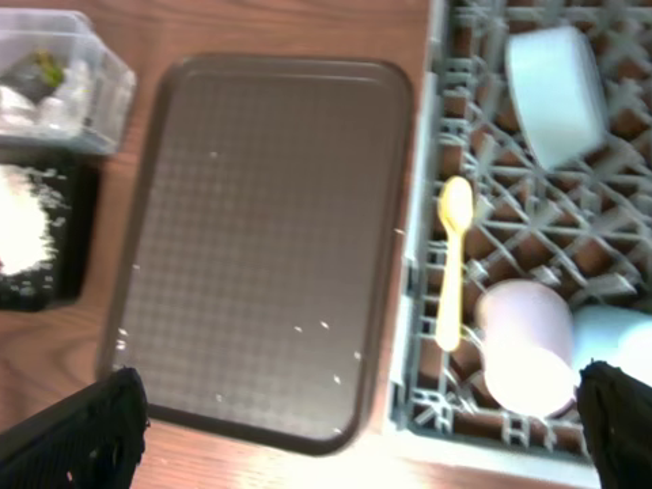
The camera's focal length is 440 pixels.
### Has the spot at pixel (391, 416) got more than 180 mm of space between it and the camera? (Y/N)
Y.

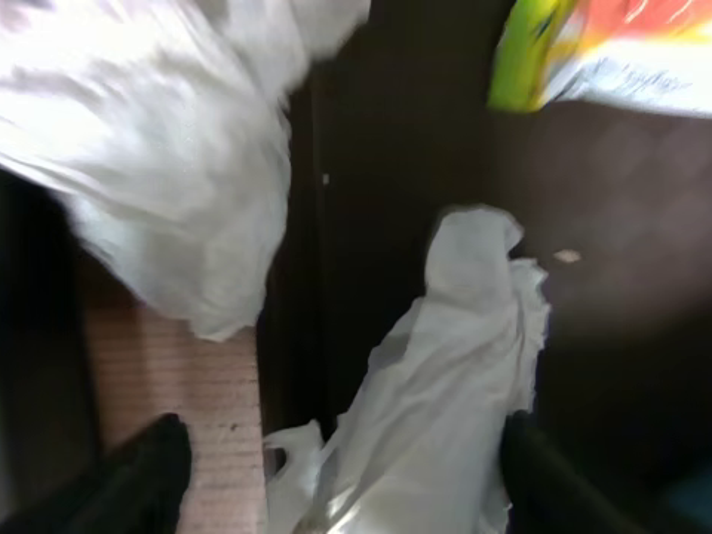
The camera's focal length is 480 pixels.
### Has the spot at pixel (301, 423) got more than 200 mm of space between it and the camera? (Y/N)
N.

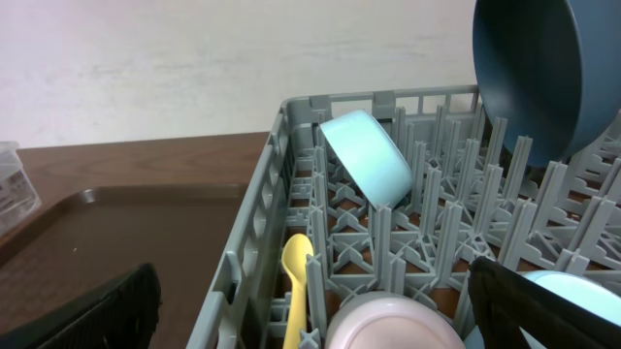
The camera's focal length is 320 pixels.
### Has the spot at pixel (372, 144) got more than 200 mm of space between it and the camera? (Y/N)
Y.

